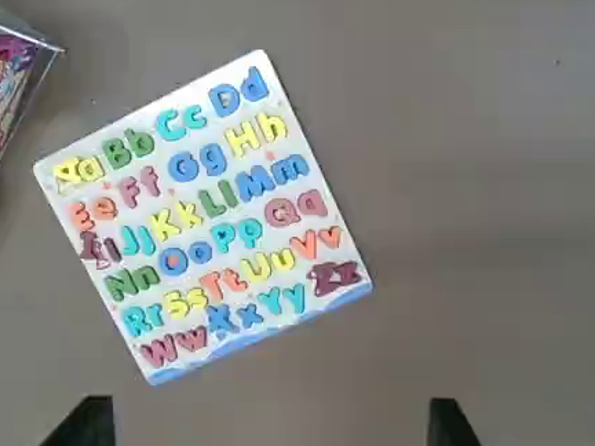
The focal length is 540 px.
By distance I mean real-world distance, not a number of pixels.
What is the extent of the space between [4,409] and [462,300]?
58.1cm

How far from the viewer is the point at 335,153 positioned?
0.599m

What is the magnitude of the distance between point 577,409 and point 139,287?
553 mm

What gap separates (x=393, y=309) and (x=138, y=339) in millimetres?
307

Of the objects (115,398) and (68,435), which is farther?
(115,398)

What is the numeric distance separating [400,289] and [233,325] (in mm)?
201

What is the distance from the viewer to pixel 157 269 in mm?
625

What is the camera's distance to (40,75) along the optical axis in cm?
58.6

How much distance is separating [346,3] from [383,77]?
8.7 cm

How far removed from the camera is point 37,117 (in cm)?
60.0

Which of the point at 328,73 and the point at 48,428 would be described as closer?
the point at 328,73

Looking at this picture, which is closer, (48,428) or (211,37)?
(211,37)

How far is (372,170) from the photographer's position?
0.601m

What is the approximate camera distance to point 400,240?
0.614 metres

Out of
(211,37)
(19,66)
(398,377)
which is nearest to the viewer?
(19,66)

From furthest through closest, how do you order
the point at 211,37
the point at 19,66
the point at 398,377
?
1. the point at 398,377
2. the point at 211,37
3. the point at 19,66

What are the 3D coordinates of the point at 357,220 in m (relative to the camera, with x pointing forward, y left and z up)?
(0.612, -0.068, 0.002)

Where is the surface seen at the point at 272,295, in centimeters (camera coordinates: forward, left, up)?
(62.7, 3.0, -8.5)

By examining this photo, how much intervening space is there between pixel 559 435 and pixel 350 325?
30.1 centimetres

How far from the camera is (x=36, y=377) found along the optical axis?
0.656m

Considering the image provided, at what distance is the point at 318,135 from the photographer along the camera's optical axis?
0.596m

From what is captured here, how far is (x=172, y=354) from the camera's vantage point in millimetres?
644

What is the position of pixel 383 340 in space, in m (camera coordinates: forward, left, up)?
(0.637, -0.103, -0.141)
